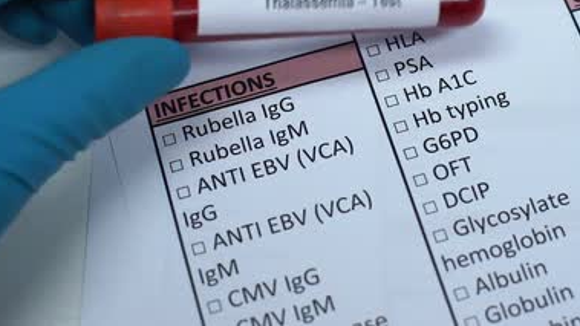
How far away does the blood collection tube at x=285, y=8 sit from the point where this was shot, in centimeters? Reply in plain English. The blood collection tube at x=285, y=8 has a depth from the camera of 29.2 cm.
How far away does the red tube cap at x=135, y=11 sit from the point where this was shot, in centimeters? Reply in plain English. The red tube cap at x=135, y=11 has a depth from the camera of 29.1 cm.
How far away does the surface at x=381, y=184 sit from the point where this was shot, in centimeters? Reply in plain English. The surface at x=381, y=184 has a depth from the camera of 29.7 cm.
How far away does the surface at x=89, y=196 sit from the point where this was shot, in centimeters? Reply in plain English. The surface at x=89, y=196 has a depth from the camera of 30.1 cm.
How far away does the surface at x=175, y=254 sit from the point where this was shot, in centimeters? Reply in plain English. The surface at x=175, y=254 has a depth from the camera of 29.3 cm.
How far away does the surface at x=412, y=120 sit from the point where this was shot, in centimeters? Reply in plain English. The surface at x=412, y=120 has a depth from the camera of 30.2 cm.
